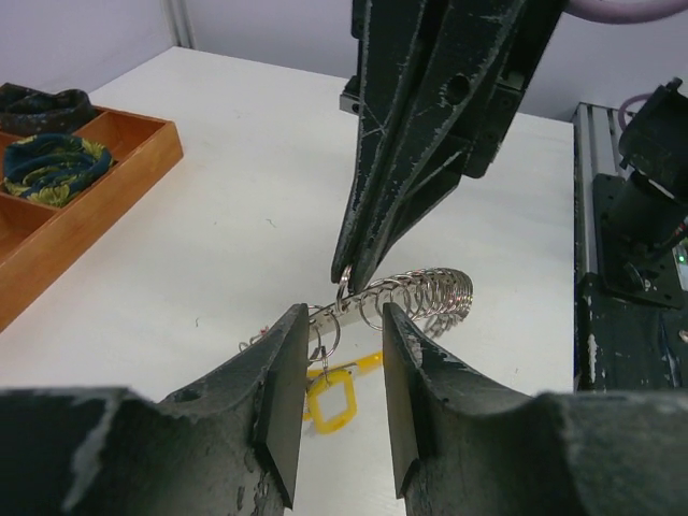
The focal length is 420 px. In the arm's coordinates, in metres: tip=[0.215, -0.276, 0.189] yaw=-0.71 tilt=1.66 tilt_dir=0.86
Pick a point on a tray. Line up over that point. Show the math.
Tray: pixel (44, 239)
Where the gripper would land: (350, 476)
Error right in the picture ≈ -0.261 m
Error up in the picture ≈ 0.175 m
Picture right, in the arm's axes = (cos(yaw), sin(yaw)) = (cos(-0.71), sin(-0.71)) = (0.758, -0.652)
Picture up, in the arm's axes = (-sin(yaw), cos(yaw)) = (0.652, 0.758)
Move = error right * picture right + error up * picture up = -0.261 * (0.758, -0.652) + 0.175 * (0.652, 0.758) = (-0.084, 0.303) m
Goal = tip + move = (0.215, -0.276) + (-0.084, 0.303) = (0.131, 0.027) m
Distance to move = sqrt((-0.084)^2 + 0.303^2) = 0.314 m
Lined up to begin with (within 0.02 m)? 0.314 >= 0.02, so no
